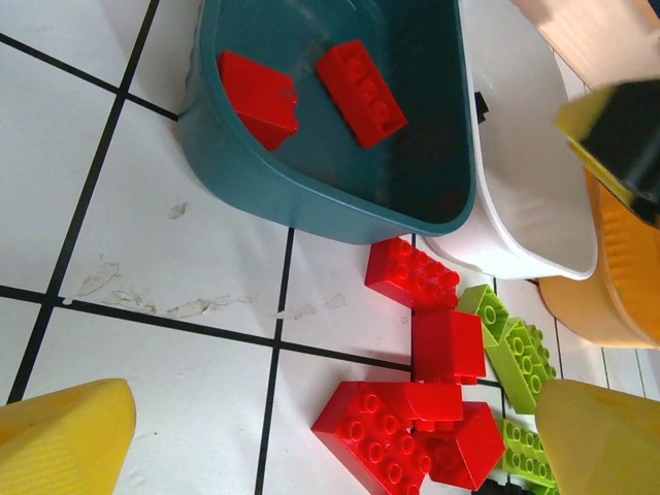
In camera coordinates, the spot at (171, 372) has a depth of 0.17 m.
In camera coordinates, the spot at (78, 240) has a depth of 0.16 m.
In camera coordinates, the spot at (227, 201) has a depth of 0.20 m.
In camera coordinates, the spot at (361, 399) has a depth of 0.20 m.
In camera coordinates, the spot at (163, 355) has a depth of 0.17 m.
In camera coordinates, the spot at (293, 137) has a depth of 0.24 m.
